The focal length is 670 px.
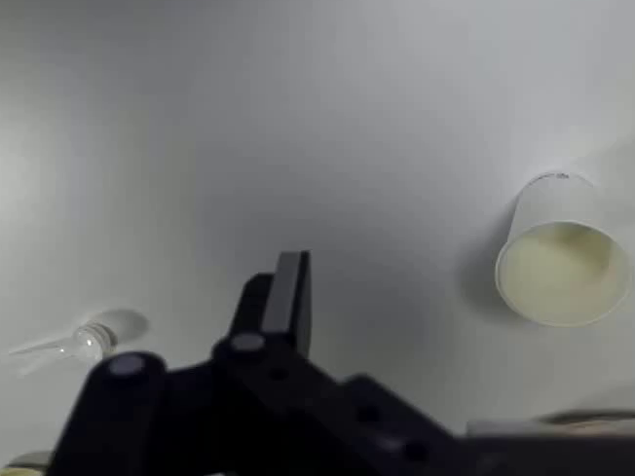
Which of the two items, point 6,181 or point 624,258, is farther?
point 6,181

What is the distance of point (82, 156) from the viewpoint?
0.554 metres

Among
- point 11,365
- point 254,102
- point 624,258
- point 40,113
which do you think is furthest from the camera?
point 11,365

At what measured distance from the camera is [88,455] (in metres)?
0.092

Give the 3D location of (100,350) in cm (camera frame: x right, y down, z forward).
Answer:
(-21.1, 10.9, 67.5)

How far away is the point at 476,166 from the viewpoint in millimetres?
465

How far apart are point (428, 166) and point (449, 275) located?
9.7 cm

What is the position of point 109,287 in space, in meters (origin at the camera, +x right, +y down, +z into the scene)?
(-0.190, 0.045, 0.629)

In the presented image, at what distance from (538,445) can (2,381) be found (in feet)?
2.519

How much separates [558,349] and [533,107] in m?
0.209

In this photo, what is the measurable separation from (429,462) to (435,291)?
45.9 cm

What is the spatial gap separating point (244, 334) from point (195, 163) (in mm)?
423

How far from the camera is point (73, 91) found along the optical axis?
52.1 centimetres

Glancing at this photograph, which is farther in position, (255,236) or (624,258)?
(255,236)

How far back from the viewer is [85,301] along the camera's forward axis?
648mm

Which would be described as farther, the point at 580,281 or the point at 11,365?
the point at 11,365

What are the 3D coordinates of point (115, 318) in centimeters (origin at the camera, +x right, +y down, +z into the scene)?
(-19.0, 7.5, 65.1)

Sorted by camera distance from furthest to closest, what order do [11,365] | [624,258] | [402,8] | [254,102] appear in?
[11,365]
[254,102]
[402,8]
[624,258]

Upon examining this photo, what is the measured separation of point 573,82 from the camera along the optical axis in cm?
41.5

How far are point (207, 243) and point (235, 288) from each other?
1.90 inches

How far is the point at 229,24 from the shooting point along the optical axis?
45.7 centimetres

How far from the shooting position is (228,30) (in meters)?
0.461

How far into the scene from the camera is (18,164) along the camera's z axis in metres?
0.577
